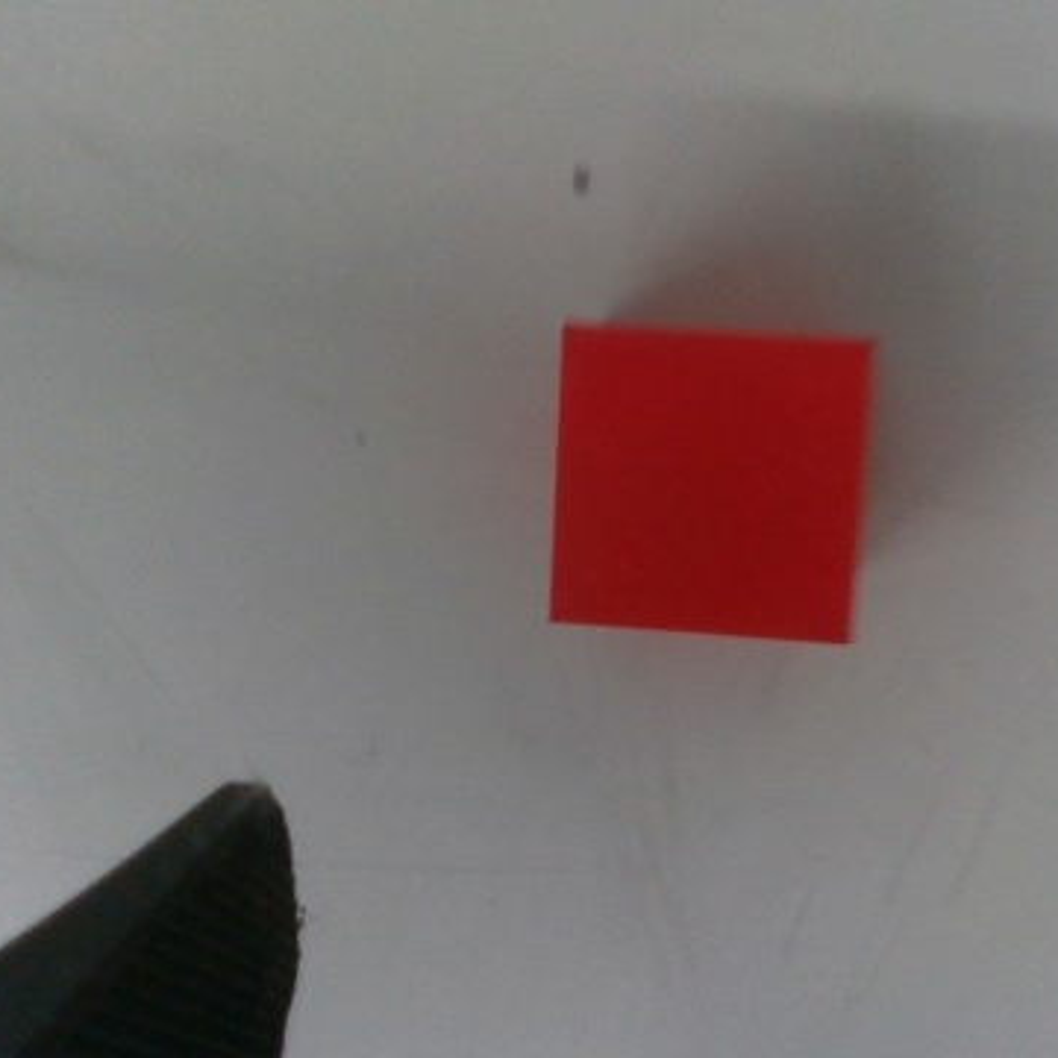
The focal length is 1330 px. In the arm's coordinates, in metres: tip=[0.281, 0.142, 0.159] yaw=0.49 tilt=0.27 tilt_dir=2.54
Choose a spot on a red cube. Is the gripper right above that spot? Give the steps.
Red cube: at (715, 421)
Where the gripper would land: (740, 651)
Gap right in the picture: about -0.004 m
Gap up in the picture: about 0.037 m
Picture right, in the arm's axes = (cos(yaw), sin(yaw)) = (cos(0.49), sin(0.49)) = (0.882, 0.471)
Picture up, in the arm's axes = (-sin(yaw), cos(yaw)) = (-0.471, 0.882)
Move = gap right * picture right + gap up * picture up = -0.004 * (0.882, 0.471) + 0.037 * (-0.471, 0.882) = (-0.021, 0.031) m
Target = tip + move = (0.281, 0.142) + (-0.021, 0.031) = (0.260, 0.173) m
Length of the move = sqrt((-0.021)^2 + 0.031^2) = 0.037 m
Lined up (within 0.02 m)? 0.037 >= 0.02, so no
